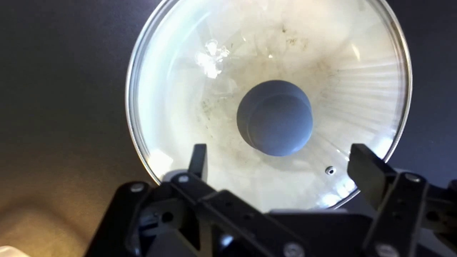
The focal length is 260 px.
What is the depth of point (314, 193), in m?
0.343
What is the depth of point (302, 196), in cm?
34.7
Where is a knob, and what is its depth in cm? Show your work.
Pixel: (278, 121)
Edges: (236, 118), (312, 118)
Size in the image = 312 - 236 = 76 px
Real size: about 6.1 cm
Distance from the camera = focal length * real size / size in the image = 260 * 6.1 / 76 = 20.9 cm
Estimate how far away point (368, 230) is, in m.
0.080
